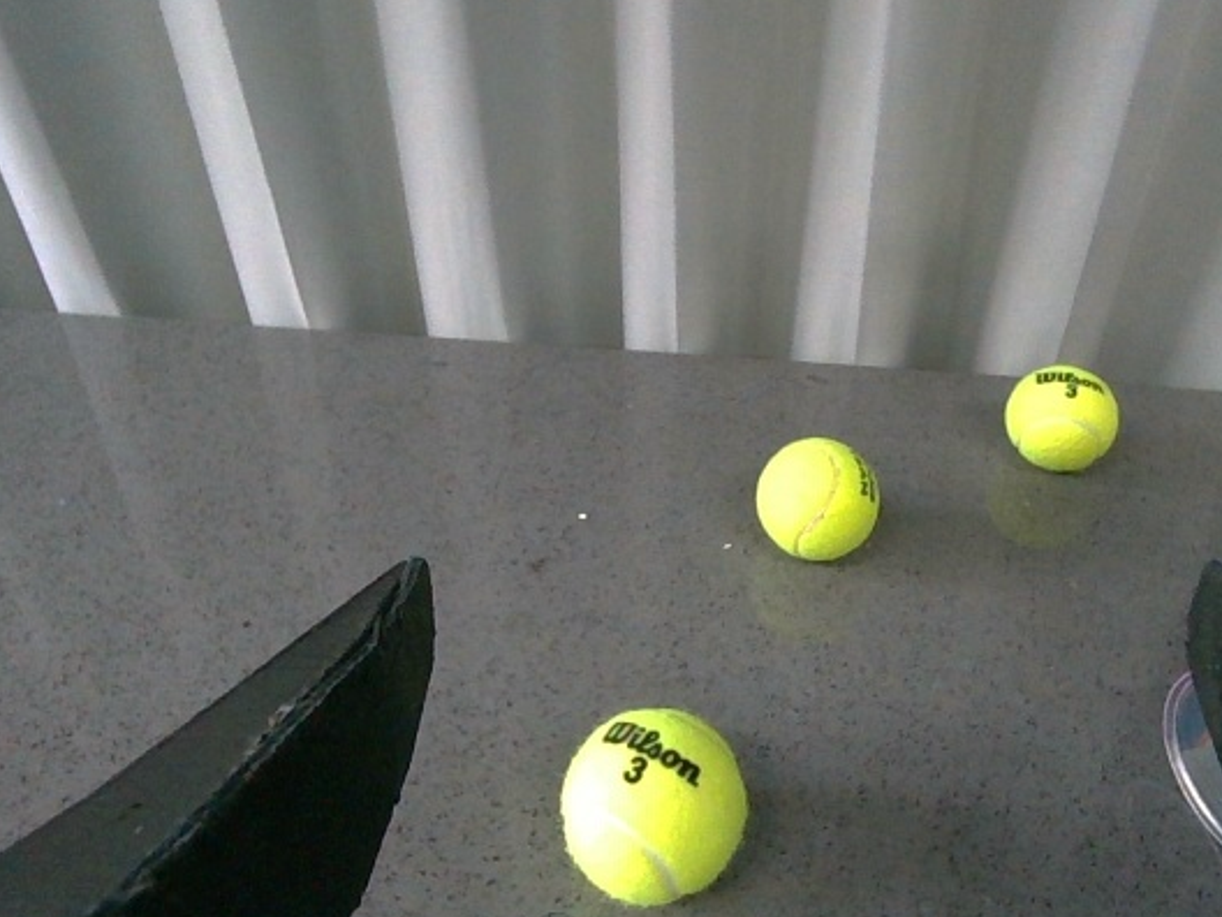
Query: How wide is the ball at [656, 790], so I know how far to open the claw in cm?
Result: Edge to edge, the ball at [656, 790] spans 6.5 cm.
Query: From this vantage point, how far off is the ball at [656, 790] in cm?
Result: The camera sees the ball at [656, 790] at a depth of 31.7 cm.
